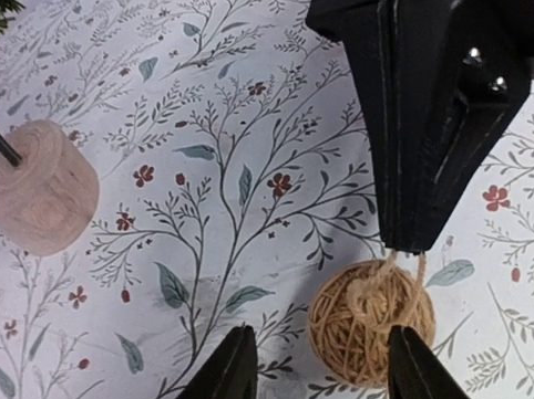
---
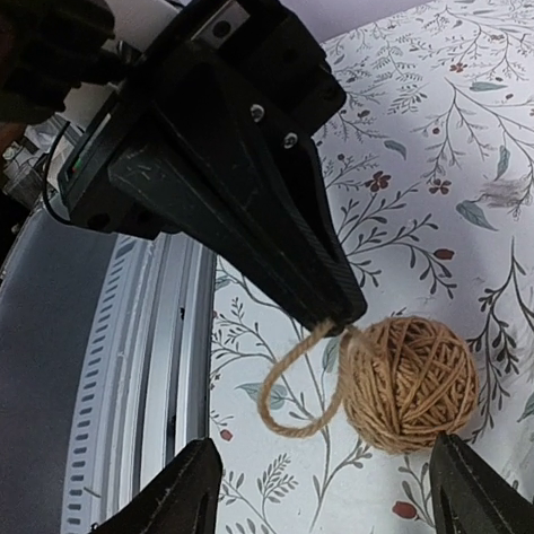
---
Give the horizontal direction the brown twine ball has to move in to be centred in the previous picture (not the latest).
left

